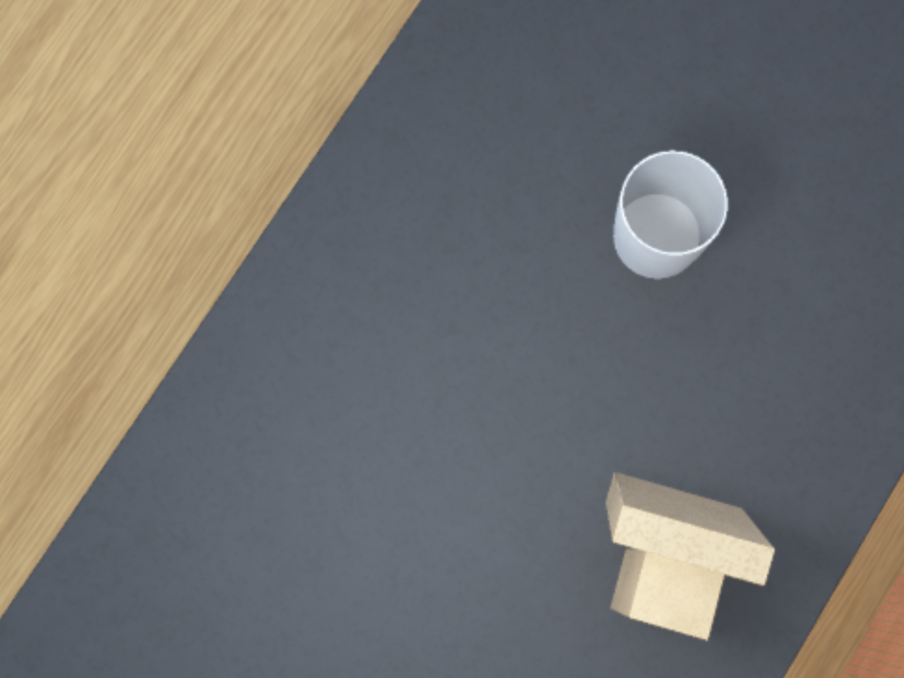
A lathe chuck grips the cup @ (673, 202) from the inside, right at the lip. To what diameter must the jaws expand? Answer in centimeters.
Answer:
~7.5 cm
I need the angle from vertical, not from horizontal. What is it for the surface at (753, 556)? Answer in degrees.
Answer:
~79°
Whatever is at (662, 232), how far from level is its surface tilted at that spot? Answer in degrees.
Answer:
~0°
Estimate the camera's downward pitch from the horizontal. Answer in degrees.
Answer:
~81°
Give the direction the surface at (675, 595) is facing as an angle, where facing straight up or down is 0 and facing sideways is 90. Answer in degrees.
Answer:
~0°
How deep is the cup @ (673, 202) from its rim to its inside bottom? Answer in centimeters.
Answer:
~10.6 cm
